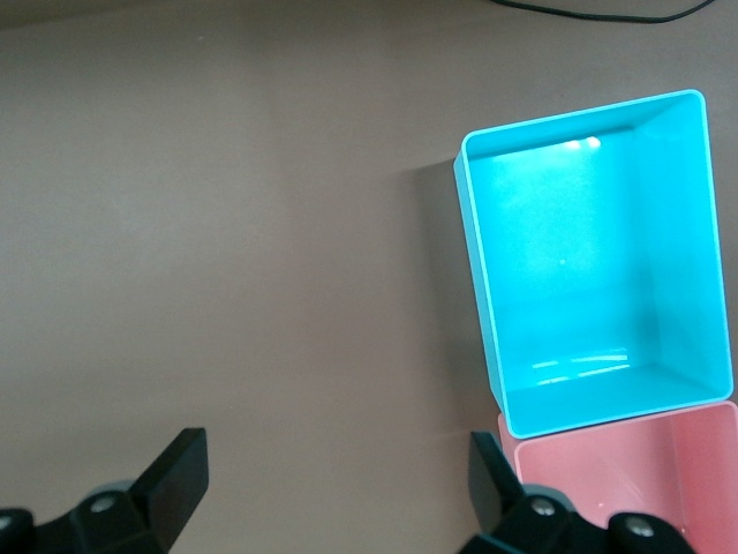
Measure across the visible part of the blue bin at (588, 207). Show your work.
True size ≈ 32.1 cm
Edge pixels: (575, 112), (626, 417)
Size in pixels = sqrt((626 - 575)^2 + (417 - 112)^2) = 309 px
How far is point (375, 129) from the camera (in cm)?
53.2
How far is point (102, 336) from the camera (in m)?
0.558
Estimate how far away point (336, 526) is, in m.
0.588
